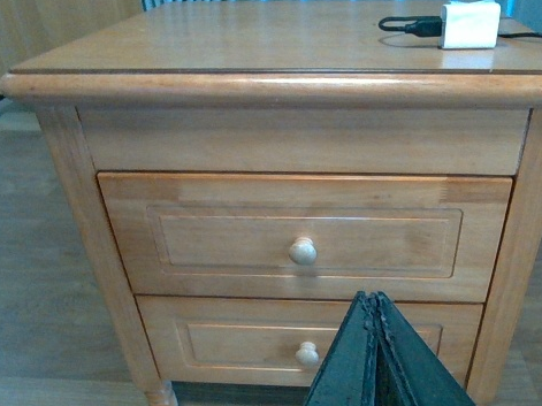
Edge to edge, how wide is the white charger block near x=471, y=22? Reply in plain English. 5cm or so.
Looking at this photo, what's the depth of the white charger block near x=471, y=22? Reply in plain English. About 39cm from the camera.
